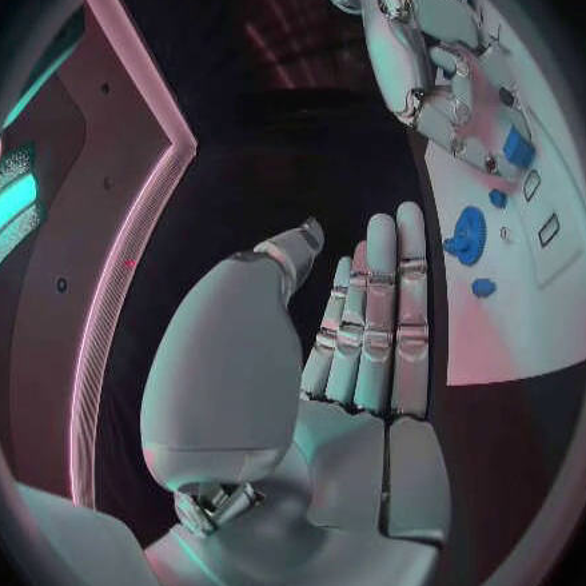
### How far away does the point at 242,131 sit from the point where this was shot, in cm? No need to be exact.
About 123 cm.

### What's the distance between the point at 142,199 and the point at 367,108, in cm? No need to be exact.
About 170 cm.

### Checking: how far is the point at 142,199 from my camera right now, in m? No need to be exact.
About 0.99 m.

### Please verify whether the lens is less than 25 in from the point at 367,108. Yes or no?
No.

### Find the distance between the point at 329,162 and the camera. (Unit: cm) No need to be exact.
About 88 cm.

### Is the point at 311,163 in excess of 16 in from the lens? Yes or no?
Yes.

